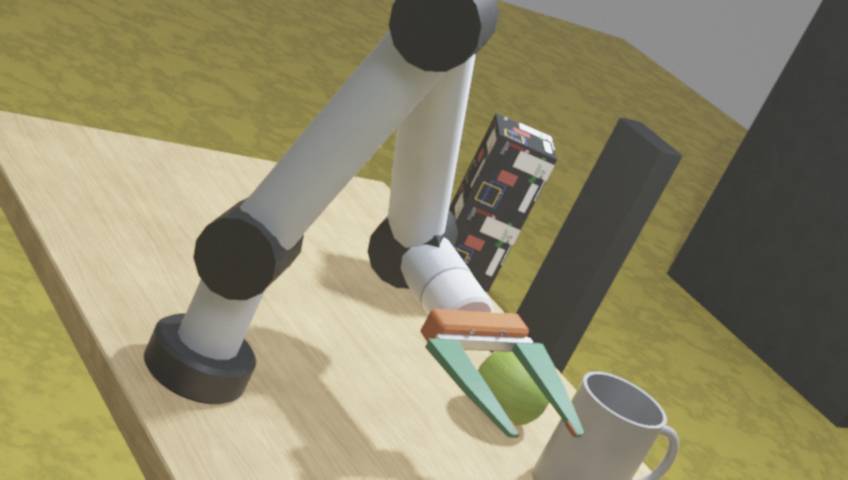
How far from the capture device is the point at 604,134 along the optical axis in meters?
5.436

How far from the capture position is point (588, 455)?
1243 mm

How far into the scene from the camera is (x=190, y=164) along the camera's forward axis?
1.591 meters

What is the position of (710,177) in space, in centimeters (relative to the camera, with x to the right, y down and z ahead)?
(113.9, -24.9, 557.0)

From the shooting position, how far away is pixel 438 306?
1221 mm

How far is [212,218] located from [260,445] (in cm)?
40.8

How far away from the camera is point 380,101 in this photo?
1.059 metres

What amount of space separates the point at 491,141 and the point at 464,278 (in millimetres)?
295

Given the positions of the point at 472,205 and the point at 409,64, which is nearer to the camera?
the point at 409,64

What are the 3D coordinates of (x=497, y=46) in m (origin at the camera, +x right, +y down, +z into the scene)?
(0.314, -0.826, 5.981)

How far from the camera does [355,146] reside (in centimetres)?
107.7

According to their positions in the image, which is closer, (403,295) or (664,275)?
(403,295)

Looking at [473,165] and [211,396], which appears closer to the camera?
[211,396]

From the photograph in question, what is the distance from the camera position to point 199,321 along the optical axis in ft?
3.760

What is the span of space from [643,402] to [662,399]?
6.957ft

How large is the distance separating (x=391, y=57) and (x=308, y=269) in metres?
0.472

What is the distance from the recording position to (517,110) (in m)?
5.182
